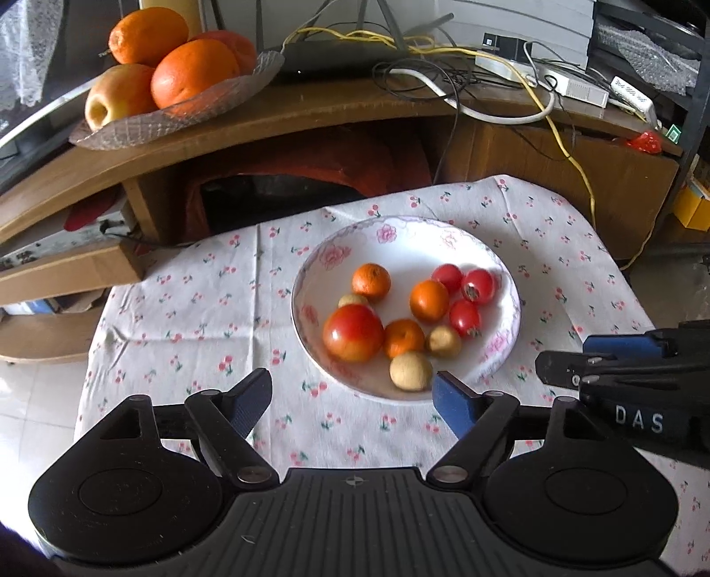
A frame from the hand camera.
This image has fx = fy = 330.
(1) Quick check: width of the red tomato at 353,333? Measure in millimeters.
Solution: Approximately 43 millimeters.
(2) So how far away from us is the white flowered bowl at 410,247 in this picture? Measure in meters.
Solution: 0.315 meters.
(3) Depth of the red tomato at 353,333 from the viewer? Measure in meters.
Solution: Somewhere near 0.223 meters.
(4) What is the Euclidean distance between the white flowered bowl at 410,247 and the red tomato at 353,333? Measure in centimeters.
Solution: Roughly 12.9 centimeters in a straight line.
